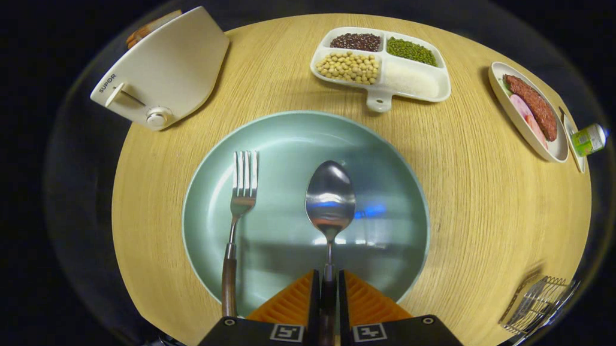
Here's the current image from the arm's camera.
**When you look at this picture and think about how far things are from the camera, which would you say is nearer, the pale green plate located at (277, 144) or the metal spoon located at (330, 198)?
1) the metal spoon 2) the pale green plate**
1) the metal spoon

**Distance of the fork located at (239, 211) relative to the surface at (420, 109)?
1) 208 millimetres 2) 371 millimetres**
1) 208 millimetres

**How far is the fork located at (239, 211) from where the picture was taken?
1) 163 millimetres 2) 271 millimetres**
1) 163 millimetres

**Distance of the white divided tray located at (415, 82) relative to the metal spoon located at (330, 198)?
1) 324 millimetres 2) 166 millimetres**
2) 166 millimetres

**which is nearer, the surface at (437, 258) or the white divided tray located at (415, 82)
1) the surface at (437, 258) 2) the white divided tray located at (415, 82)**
1) the surface at (437, 258)

